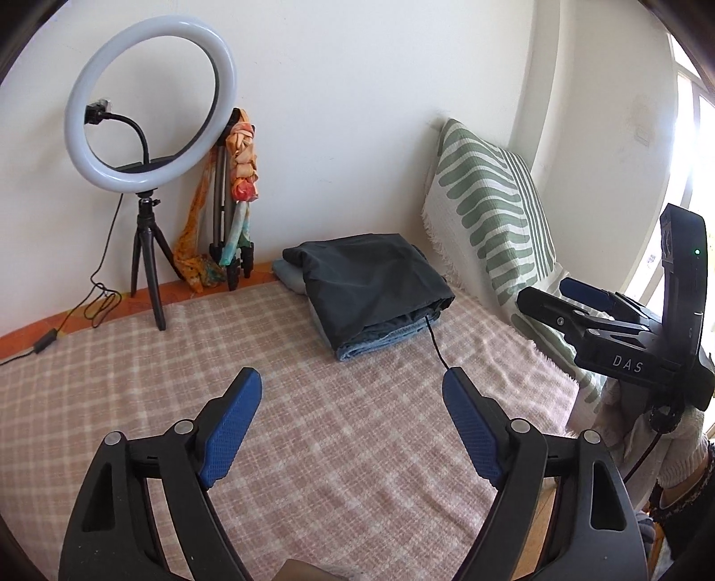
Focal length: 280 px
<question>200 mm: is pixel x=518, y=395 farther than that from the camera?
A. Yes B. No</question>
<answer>A. Yes</answer>
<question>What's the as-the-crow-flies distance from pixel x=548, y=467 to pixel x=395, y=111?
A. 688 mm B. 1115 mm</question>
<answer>A. 688 mm</answer>
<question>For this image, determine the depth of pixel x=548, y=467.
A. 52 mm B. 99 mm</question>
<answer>A. 52 mm</answer>
